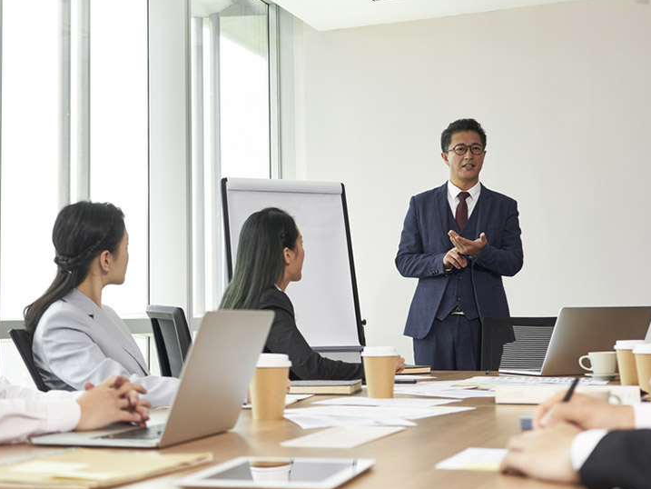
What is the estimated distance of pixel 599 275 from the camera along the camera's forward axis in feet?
19.2

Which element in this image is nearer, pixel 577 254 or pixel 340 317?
pixel 340 317

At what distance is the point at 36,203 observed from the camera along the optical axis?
4.25m

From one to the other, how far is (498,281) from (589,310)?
1813 millimetres

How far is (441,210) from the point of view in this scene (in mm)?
4655

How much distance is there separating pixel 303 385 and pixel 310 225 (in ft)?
8.13

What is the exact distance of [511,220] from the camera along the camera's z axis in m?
4.62

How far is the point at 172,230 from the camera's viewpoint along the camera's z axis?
16.9 feet

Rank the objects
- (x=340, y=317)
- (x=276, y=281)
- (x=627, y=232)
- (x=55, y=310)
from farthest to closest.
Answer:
(x=627, y=232) > (x=340, y=317) > (x=276, y=281) > (x=55, y=310)

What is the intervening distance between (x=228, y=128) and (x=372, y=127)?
106 cm

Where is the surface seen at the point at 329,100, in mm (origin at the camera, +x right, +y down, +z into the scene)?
(25, -1042, 6463)

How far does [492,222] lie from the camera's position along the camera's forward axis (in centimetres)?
458

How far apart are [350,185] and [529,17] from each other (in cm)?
167

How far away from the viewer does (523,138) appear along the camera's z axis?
19.8 ft

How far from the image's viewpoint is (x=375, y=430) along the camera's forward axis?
1.49 m

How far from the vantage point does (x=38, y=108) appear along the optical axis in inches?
168

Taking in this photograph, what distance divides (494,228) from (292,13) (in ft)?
7.83

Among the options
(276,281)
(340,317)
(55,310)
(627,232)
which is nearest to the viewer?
(55,310)

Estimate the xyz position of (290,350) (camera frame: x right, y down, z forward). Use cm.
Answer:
(-11, 33, 277)

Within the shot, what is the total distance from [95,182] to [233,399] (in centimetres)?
339

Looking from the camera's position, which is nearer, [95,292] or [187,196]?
[95,292]

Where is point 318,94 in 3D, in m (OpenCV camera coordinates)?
(-0.05, -1.09, 6.49)

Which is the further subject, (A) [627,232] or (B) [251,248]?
(A) [627,232]
